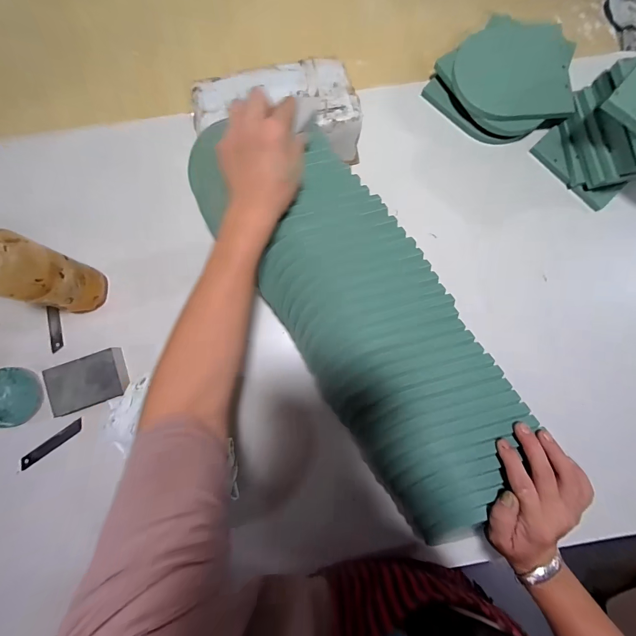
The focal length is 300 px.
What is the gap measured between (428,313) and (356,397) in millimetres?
129

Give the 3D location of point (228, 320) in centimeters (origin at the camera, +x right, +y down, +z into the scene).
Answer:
(-8.7, 0.2, 28.9)

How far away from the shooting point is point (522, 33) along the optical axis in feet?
1.47

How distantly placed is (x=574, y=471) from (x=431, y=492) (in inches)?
5.65

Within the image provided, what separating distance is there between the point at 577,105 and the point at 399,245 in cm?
38.8

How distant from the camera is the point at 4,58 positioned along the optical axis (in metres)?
0.58

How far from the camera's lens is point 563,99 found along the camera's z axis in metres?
0.46

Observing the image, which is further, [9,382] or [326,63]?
[9,382]

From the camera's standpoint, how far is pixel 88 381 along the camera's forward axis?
1.379ft

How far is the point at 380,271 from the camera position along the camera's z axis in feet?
1.15

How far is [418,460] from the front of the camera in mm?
345

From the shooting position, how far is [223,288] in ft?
0.94

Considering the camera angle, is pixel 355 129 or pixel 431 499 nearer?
pixel 431 499

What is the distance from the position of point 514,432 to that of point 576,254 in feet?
1.47

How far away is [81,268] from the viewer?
0.41m

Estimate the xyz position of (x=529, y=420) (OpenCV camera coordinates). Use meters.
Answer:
(0.235, 0.114, 0.333)

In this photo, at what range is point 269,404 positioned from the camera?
45.0 centimetres

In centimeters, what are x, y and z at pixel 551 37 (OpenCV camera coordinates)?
(35.2, -42.4, 45.1)

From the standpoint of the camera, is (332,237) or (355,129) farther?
(355,129)

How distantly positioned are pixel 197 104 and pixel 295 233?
8.76 inches

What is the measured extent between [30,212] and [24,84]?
0.30 metres

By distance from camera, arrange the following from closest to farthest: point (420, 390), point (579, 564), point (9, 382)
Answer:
point (420, 390), point (9, 382), point (579, 564)

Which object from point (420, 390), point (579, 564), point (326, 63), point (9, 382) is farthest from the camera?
point (579, 564)
